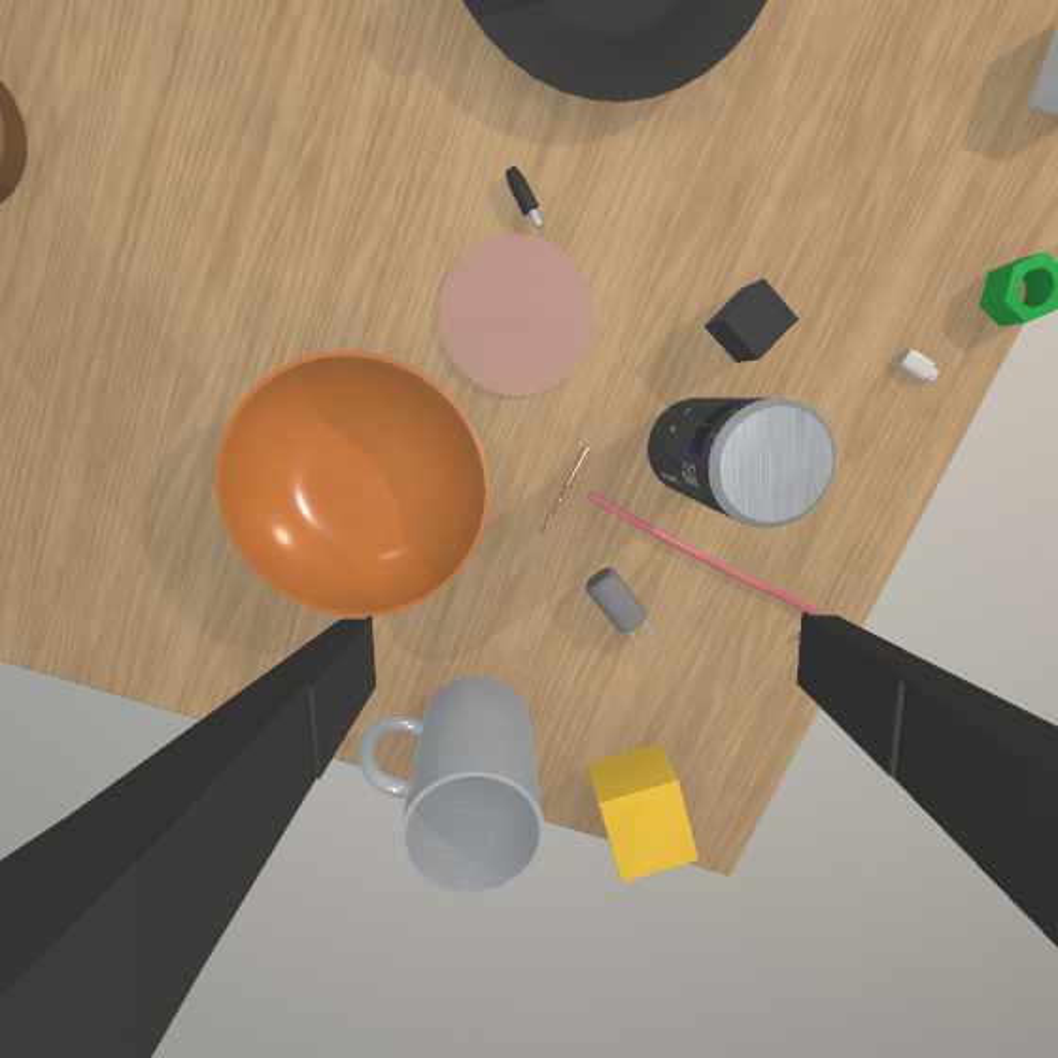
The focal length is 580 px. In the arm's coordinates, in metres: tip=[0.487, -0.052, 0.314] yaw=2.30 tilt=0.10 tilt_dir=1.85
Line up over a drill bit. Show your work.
Drill bit: pixel (565, 486)
Spot straight below the gripper: (514, 472)
Offset right in the picture ~ 0.035 m
Offset up in the picture ~ -0.010 m
Picture right, in the arm's axes = (cos(yaw), sin(yaw)) = (cos(2.30), sin(2.30)) = (-0.666, 0.746)
Picture up, in the arm's axes = (-sin(yaw), cos(yaw)) = (-0.746, -0.666)
Move = offset right * picture right + offset up * picture up = 0.035 * (-0.666, 0.746) + (-0.010) * (-0.746, -0.666) = (-0.016, 0.033) m
New position = tip + move = (0.487, -0.052) + (-0.016, 0.033) = (0.471, -0.019) m
Length of the move = sqrt((-0.016)**2 + 0.033**2) = 0.037 m
Lined up before moving (within 0.02 m)? 0.037 >= 0.02, so no
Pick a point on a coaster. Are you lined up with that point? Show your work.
Coaster: pixel (516, 314)
Spot straight below the gripper: (514, 472)
Offset right in the picture ~ 0.003 m
Offset up in the picture ~ 0.103 m
Picture right, in the arm's axes = (cos(yaw), sin(yaw)) = (cos(2.30), sin(2.30)) = (-0.666, 0.746)
Picture up, in the arm's axes = (-sin(yaw), cos(yaw)) = (-0.746, -0.666)
Move = offset right * picture right + offset up * picture up = 0.003 * (-0.666, 0.746) + 0.103 * (-0.746, -0.666) = (-0.079, -0.066) m
New position = tip + move = (0.487, -0.052) + (-0.079, -0.066) = (0.408, -0.118) m
Length of the move = sqrt((-0.079)**2 + (-0.066)**2) = 0.103 m
Lined up (within 0.02 m)? 0.103 >= 0.02, so no
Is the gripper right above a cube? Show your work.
Cube: pixel (750, 322)
Spot straight below the gripper: (514, 472)
Offset right in the picture ~ 0.147 m
Offset up in the picture ~ 0.094 m
Picture right, in the arm's axes = (cos(yaw), sin(yaw)) = (cos(2.30), sin(2.30)) = (-0.666, 0.746)
Picture up, in the arm's axes = (-sin(yaw), cos(yaw)) = (-0.746, -0.666)
Move = offset right * picture right + offset up * picture up = 0.147 * (-0.666, 0.746) + 0.094 * (-0.746, -0.666) = (-0.168, 0.047) m
New position = tip + move = (0.487, -0.052) + (-0.168, 0.047) = (0.319, -0.005) m
Length of the move = sqrt((-0.168)**2 + 0.047**2) = 0.174 m
Lined up (within 0.02 m)? 0.174 >= 0.02, so no
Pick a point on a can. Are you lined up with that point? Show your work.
Can: pixel (745, 456)
Spot straight below the gripper: (514, 472)
Offset right in the picture ~ 0.109 m
Offset up in the picture ~ 0.021 m
Picture right, in the arm's axes = (cos(yaw), sin(yaw)) = (cos(2.30), sin(2.30)) = (-0.666, 0.746)
Picture up, in the arm's axes = (-sin(yaw), cos(yaw)) = (-0.746, -0.666)
Move = offset right * picture right + offset up * picture up = 0.109 * (-0.666, 0.746) + 0.021 * (-0.746, -0.666) = (-0.088, 0.067) m
New position = tip + move = (0.487, -0.052) + (-0.088, 0.067) = (0.399, 0.015) m
Length of the move = sqrt((-0.088)**2 + 0.067**2) = 0.111 m
Lined up (within 0.02 m)? 0.111 >= 0.02, so no
